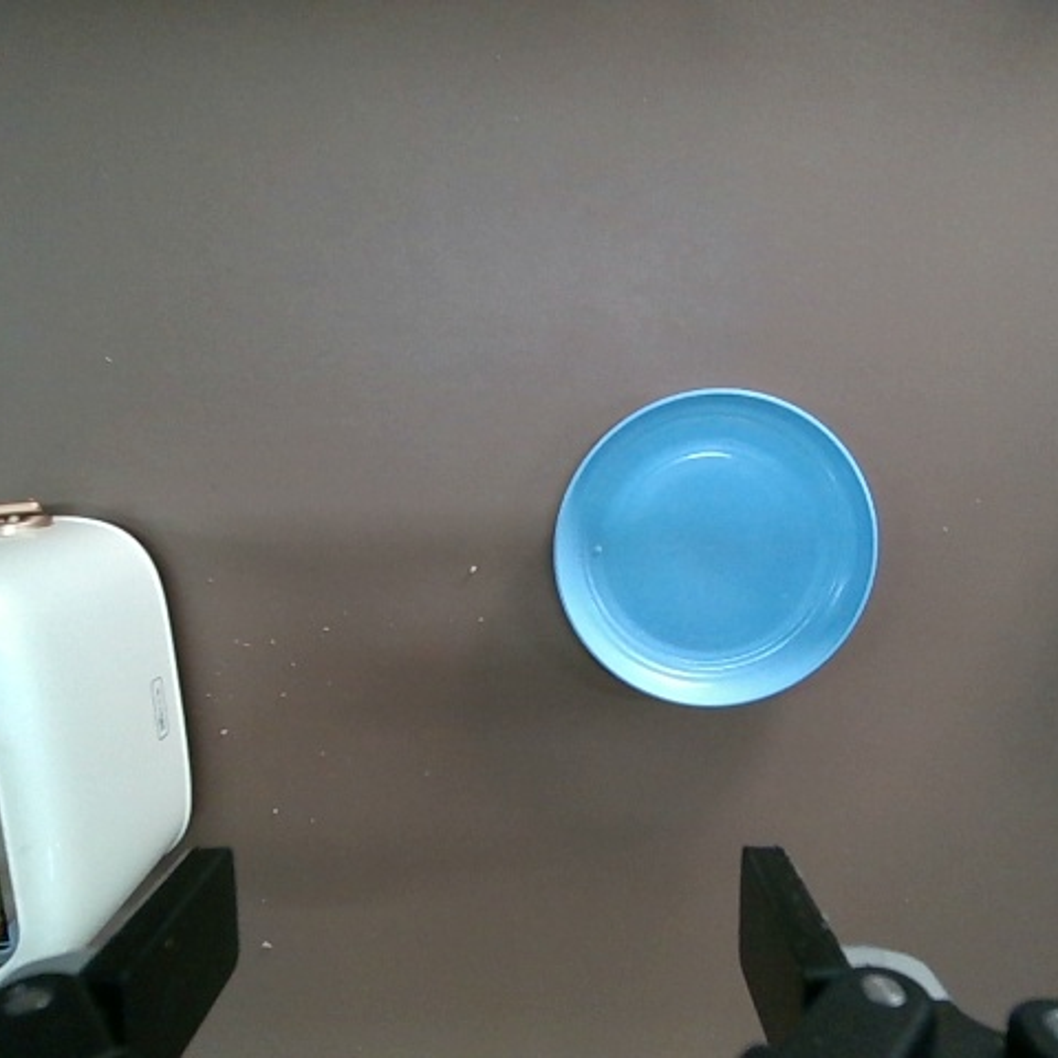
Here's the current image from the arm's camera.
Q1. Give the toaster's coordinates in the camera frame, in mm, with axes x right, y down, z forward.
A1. [-236, 82, 407]

